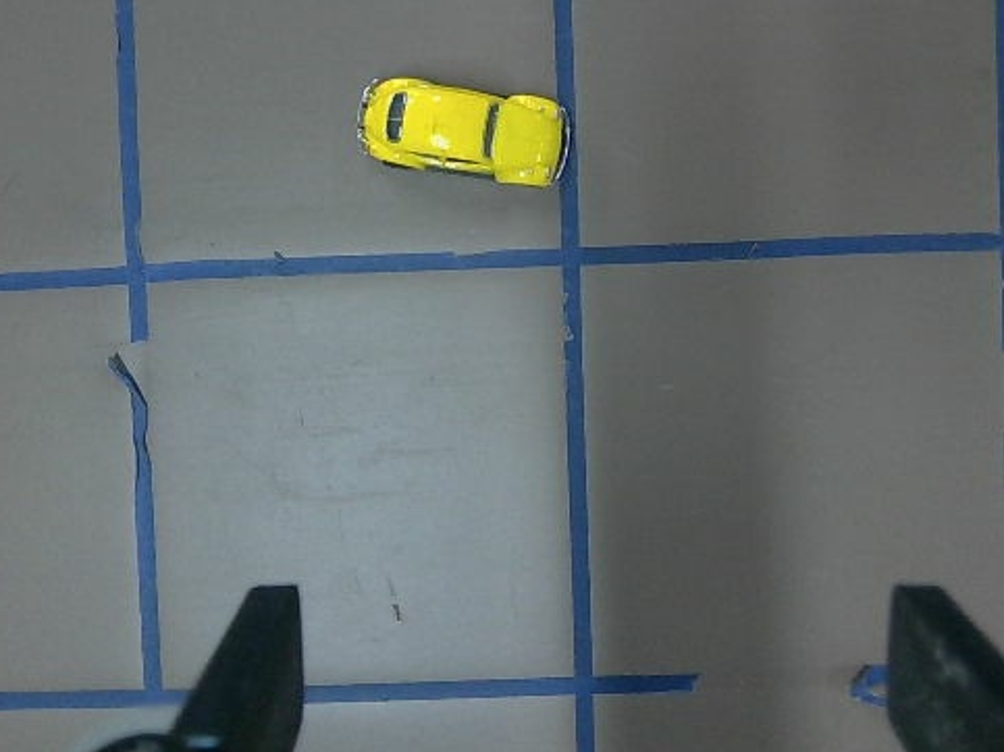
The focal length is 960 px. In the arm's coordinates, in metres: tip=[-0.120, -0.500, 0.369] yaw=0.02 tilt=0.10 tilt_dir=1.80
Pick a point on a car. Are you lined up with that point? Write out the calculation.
Car: pixel (416, 123)
Where the gripper would land: (550, 359)
Error right in the picture ≈ -0.068 m
Error up in the picture ≈ 0.126 m
Picture right, in the arm's axes = (cos(yaw), sin(yaw)) = (cos(0.02), sin(0.02)) = (1.000, 0.020)
Picture up, in the arm's axes = (-sin(yaw), cos(yaw)) = (-0.020, 1.000)
Move = error right * picture right + error up * picture up = -0.068 * (1.000, 0.020) + 0.126 * (-0.020, 1.000) = (-0.071, 0.125) m
Goal = tip + move = (-0.120, -0.500) + (-0.071, 0.125) = (-0.191, -0.375) m
Distance to move = sqrt((-0.071)^2 + 0.125^2) = 0.144 m
Lined up (within 0.02 m)? 0.144 >= 0.02, so no
